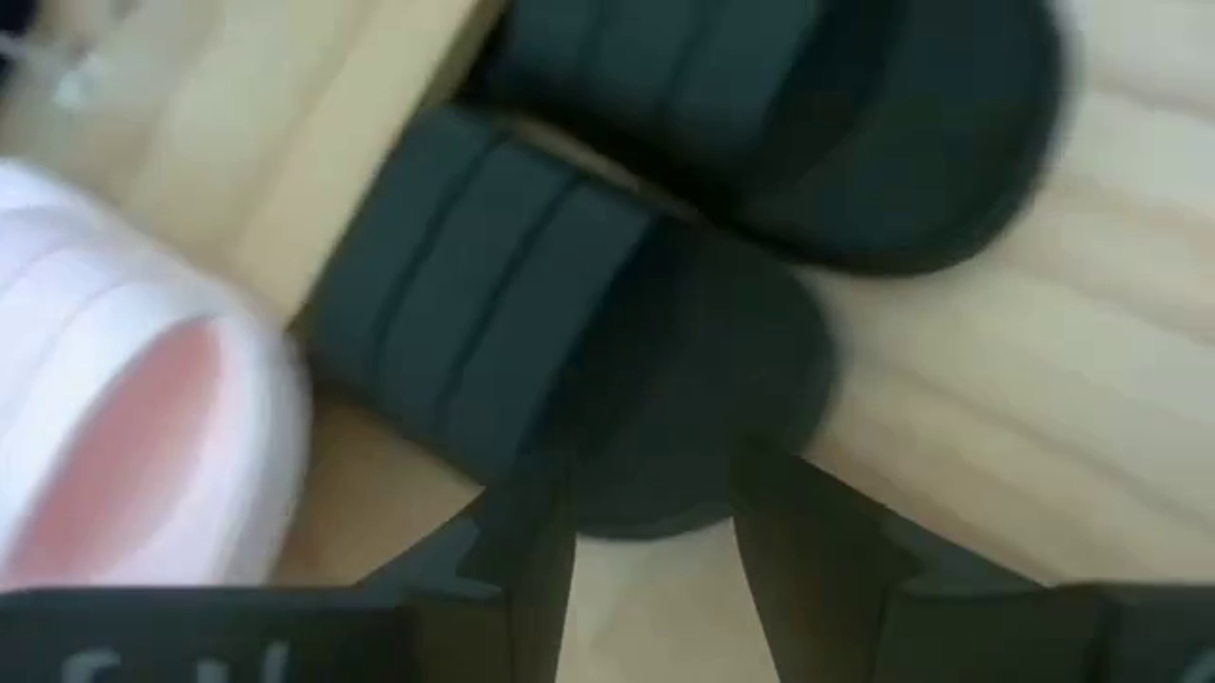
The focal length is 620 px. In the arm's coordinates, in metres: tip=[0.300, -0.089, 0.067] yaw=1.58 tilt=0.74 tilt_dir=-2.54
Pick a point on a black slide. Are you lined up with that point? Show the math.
Black slide: pixel (545, 321)
Spot straight below the gripper: (761, 467)
Offset right in the picture ≈ -0.041 m
Offset up in the picture ≈ 0.035 m
Picture right, in the arm's axes = (cos(yaw), sin(yaw)) = (cos(1.58), sin(1.58)) = (-0.009, 1.000)
Picture up, in the arm's axes = (-sin(yaw), cos(yaw)) = (-1.000, -0.009)
Move = offset right * picture right + offset up * picture up = -0.041 * (-0.009, 1.000) + 0.035 * (-1.000, -0.009) = (-0.035, -0.041) m
Goal = tip + move = (0.300, -0.089) + (-0.035, -0.041) = (0.265, -0.130) m
Distance to move = sqrt((-0.035)^2 + (-0.041)^2) = 0.054 m
Lined up (within 0.02 m)? 0.054 >= 0.02, so no
